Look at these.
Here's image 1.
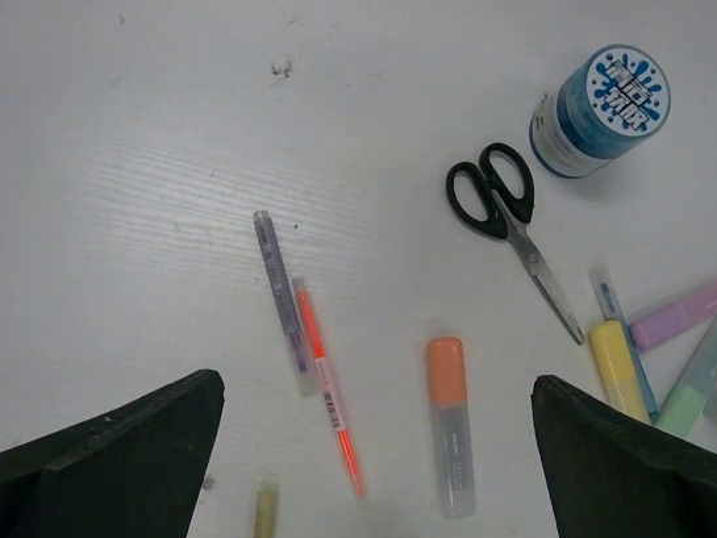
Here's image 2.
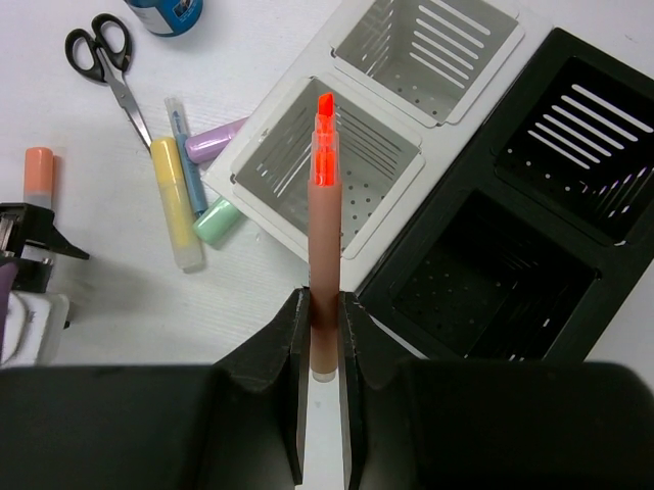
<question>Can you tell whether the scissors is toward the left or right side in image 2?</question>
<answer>left</answer>
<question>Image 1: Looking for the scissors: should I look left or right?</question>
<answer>right</answer>
